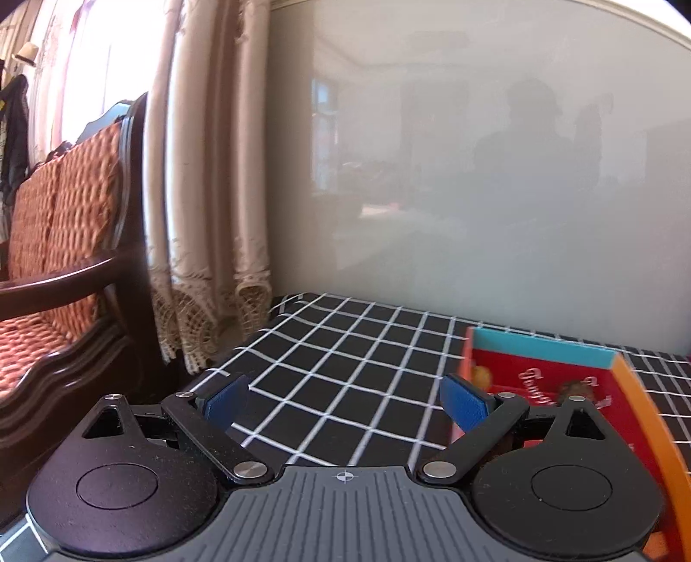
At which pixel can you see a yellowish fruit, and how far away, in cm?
(481, 375), 26.0 cm

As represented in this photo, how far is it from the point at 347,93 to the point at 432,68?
0.447ft

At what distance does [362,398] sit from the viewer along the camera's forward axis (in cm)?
27.2

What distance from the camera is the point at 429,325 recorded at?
0.407m

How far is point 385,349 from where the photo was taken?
0.349 metres

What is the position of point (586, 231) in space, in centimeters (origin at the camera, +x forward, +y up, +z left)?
(35.6, 9.6, -34.2)

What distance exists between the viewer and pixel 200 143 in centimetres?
40.5

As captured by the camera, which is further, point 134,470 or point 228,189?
point 228,189

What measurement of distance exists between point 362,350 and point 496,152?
322 mm

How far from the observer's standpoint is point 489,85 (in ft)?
1.135

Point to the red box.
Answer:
(622,388)

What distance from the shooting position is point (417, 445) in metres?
0.219

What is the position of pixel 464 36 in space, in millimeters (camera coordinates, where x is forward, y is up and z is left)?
(327, 381, -173)

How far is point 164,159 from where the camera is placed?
0.398m

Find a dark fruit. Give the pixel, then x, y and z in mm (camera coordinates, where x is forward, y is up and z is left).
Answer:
[572,387], at (228, -79, -204)

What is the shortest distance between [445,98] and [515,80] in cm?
11.0

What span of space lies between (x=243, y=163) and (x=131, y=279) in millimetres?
296

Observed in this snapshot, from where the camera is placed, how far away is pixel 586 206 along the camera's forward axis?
13.62 inches

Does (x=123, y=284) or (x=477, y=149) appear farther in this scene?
(x=123, y=284)

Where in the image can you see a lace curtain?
(207, 216)

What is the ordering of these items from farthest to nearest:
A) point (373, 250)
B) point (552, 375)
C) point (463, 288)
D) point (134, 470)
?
point (373, 250)
point (463, 288)
point (552, 375)
point (134, 470)
